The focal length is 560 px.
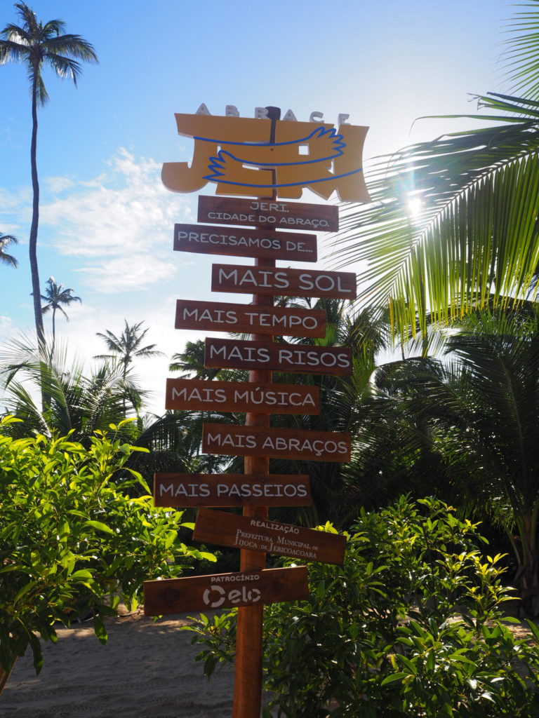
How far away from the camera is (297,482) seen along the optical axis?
3.57 m

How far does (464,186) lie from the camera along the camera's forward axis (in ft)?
9.71

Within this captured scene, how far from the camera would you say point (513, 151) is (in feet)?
9.24

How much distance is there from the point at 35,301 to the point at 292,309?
20.2 meters

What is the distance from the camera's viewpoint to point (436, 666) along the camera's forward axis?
2291mm

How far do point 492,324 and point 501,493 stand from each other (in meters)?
3.35

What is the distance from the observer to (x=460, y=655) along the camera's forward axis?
2.27 metres

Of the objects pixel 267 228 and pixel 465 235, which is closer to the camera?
pixel 465 235

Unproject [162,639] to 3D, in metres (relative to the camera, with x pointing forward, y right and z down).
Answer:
(7.75, -1.48, 3.87)

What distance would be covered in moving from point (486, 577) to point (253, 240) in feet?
8.58

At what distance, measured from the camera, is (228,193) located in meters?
4.12

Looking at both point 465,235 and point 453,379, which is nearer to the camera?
point 465,235

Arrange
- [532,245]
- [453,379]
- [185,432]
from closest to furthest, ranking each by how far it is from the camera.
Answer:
[532,245], [453,379], [185,432]

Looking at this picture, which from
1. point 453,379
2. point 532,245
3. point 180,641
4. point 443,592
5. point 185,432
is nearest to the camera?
point 532,245

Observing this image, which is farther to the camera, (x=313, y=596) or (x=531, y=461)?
(x=531, y=461)

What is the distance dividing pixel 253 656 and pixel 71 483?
158 centimetres

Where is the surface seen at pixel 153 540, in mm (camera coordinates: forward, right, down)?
(2824, -584, 911)

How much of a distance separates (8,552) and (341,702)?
5.77ft

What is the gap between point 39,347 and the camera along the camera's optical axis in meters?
9.44

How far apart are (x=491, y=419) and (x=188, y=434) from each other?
6.42 metres

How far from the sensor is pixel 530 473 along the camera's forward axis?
8281mm

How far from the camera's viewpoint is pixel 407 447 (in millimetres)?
9594

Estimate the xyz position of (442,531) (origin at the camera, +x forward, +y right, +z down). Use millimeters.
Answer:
(3832, 1179, 1175)
